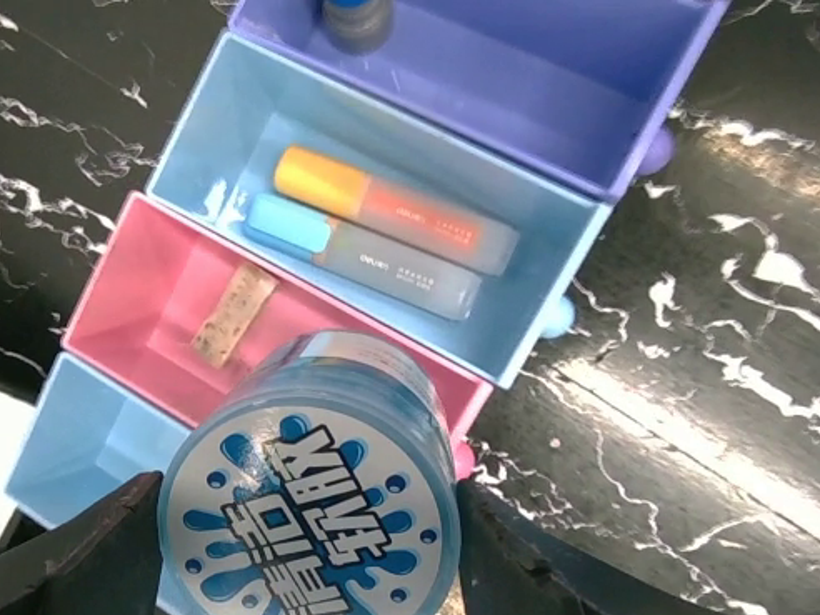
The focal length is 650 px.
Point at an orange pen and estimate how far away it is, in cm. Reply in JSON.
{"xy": [322, 182], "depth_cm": 30.5}
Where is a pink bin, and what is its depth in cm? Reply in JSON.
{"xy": [159, 282], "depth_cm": 32.4}
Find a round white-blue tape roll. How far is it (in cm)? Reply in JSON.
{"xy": [310, 529], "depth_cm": 13.3}
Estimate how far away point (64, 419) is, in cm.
30.3
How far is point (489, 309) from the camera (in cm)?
30.4
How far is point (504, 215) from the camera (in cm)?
29.0
